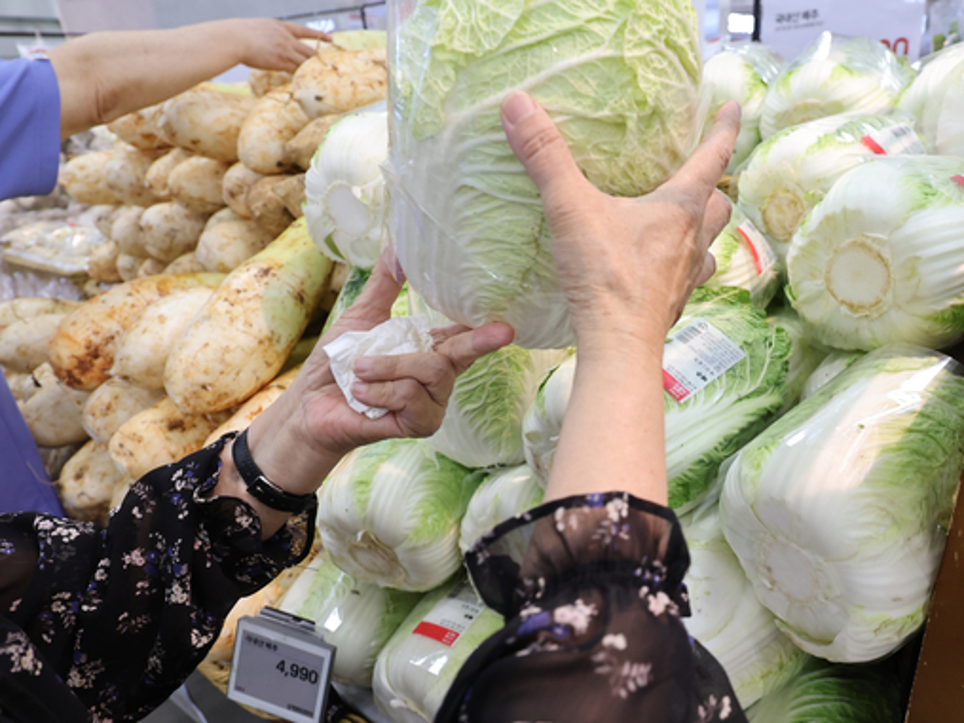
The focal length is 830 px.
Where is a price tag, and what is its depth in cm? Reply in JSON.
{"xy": [697, 359], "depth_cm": 71.5}
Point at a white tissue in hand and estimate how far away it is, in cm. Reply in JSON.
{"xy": [376, 348], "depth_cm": 59.2}
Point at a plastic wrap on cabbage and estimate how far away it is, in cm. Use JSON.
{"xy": [570, 69], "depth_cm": 48.7}
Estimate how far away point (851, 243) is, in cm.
68.5
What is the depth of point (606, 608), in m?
0.385
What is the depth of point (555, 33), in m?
0.488
